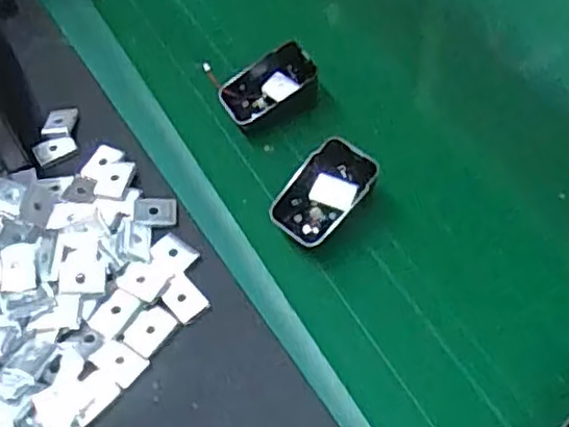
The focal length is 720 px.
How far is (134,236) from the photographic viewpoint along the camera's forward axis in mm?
449

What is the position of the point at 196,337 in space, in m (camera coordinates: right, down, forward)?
(-0.051, 0.073, 0.423)

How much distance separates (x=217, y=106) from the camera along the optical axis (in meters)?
0.531

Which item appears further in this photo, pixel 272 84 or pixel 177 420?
pixel 272 84

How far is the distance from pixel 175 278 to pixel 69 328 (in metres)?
0.067

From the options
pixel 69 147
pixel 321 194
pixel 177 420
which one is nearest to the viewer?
pixel 177 420

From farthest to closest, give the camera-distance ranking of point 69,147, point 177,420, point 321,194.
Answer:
point 69,147 > point 321,194 > point 177,420

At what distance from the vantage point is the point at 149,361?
415 millimetres

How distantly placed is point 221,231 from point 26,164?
0.143 metres

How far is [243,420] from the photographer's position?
392 millimetres

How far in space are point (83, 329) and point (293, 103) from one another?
212 mm

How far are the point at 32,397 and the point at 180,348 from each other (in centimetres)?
8.3

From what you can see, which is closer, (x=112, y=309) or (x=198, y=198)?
(x=112, y=309)

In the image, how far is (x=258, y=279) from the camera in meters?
0.443

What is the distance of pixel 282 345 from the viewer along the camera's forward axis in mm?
413

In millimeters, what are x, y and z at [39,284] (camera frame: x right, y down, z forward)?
(-145, 42, 430)

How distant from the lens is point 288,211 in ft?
1.524

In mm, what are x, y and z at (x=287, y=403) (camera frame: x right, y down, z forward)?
(2, 104, 395)

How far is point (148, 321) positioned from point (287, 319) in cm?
8.1

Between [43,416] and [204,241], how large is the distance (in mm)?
138

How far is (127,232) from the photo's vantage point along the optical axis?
45.1cm

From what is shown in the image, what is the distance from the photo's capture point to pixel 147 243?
1.490ft

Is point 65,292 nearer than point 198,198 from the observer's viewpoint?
Yes
